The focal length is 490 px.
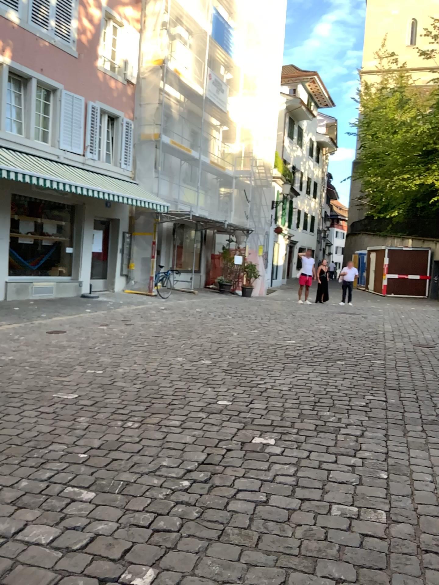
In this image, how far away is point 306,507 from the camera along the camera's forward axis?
2.38 metres

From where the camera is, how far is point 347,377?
482cm

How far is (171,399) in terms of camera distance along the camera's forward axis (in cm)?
408

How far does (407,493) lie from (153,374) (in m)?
2.88

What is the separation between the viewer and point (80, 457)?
295 centimetres

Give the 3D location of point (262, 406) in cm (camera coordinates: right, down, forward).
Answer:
(35, 97, 392)

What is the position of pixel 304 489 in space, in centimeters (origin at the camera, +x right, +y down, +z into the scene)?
(45, 106, 257)

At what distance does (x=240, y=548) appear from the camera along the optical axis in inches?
81.3

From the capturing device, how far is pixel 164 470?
9.09 feet

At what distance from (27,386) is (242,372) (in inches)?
80.8

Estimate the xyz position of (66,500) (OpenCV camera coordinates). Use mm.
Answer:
(-760, 1070, 2445)

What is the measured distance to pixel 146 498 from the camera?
2.46 meters

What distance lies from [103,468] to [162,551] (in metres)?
0.86

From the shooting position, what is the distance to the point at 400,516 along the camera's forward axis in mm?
2314

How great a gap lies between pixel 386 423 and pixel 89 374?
112 inches

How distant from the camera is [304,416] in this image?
3.72 metres

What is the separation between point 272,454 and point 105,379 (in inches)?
87.4
